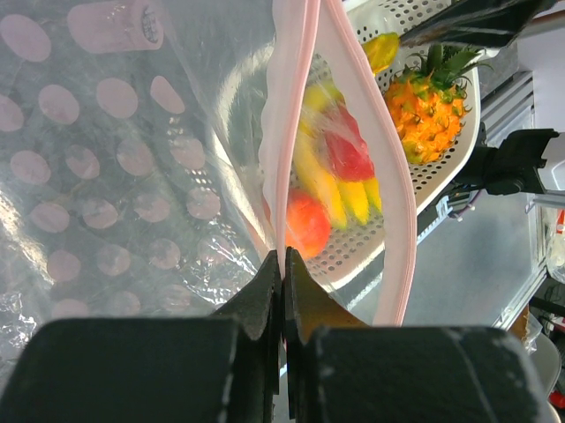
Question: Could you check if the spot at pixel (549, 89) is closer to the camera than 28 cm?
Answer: Nope

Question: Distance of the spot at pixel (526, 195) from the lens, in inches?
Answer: Depth: 31.3 in.

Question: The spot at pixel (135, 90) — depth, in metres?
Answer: 0.291 m, roughly.

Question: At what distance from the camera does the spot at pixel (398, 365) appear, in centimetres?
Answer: About 3.1 cm from the camera.

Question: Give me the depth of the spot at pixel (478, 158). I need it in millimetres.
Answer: About 526 mm.

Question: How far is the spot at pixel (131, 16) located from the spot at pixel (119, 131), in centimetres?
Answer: My estimate is 9.3 cm.

